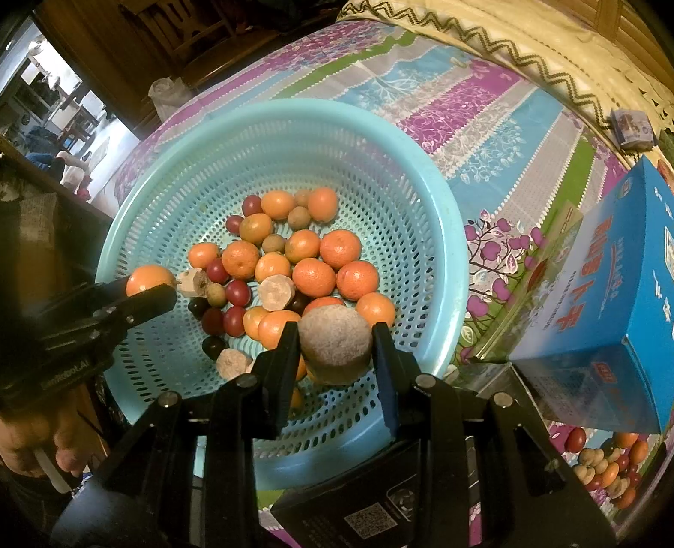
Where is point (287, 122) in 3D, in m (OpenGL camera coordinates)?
(-0.052, 0.160, -0.243)

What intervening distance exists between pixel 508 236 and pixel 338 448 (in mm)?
277

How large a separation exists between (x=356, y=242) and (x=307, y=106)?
5.82 inches

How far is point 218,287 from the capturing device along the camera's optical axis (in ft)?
0.903

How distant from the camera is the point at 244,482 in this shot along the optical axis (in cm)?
4.2

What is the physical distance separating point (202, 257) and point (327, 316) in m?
0.231

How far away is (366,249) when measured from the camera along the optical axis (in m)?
0.274

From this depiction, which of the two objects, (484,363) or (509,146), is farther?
(509,146)

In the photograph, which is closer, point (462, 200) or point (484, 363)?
point (484, 363)

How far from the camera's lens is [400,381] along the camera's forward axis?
0.080m

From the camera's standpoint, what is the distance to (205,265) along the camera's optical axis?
11.13 inches

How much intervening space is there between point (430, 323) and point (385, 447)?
0.081 metres

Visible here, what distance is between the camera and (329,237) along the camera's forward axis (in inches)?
10.26

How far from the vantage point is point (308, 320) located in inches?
4.49

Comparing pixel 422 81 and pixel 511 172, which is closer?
pixel 511 172

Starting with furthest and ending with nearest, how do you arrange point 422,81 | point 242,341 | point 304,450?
point 422,81 → point 242,341 → point 304,450

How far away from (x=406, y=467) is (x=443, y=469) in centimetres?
10.6

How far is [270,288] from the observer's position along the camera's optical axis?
0.227 m

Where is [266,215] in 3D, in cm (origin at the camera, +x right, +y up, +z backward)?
(-8.0, 6.6, -28.7)

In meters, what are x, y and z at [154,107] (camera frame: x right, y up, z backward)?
(-0.922, 0.838, -0.886)

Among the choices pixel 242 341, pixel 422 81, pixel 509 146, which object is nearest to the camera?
pixel 242 341

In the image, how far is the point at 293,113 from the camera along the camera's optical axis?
234mm

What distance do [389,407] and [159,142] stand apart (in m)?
0.591
